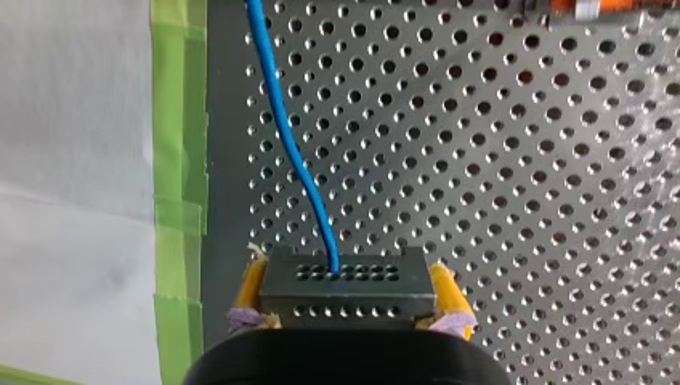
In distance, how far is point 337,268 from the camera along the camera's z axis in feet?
0.422

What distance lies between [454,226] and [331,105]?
117 mm

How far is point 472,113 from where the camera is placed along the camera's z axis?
0.299 metres

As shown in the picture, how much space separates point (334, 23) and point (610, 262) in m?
0.233

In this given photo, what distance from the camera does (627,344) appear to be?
0.334 m

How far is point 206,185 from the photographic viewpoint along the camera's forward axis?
0.358 metres

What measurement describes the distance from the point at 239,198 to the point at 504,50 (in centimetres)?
20.4

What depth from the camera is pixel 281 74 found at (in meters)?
0.315

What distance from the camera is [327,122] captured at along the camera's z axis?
325 mm

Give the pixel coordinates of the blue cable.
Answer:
[283, 121]

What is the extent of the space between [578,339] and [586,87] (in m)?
0.174

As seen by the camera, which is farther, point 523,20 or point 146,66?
point 146,66

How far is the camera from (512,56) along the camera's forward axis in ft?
0.941

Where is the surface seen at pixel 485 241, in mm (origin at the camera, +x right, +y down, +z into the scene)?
(97, 24, 328)

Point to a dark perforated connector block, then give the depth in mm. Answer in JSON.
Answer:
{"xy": [345, 302], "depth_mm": 122}

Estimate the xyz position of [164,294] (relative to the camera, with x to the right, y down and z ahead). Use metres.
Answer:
(-0.149, 0.074, 0.407)

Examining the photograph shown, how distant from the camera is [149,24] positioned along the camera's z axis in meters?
0.324

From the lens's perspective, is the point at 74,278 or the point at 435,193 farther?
the point at 74,278

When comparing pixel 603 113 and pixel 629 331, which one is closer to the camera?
pixel 603 113
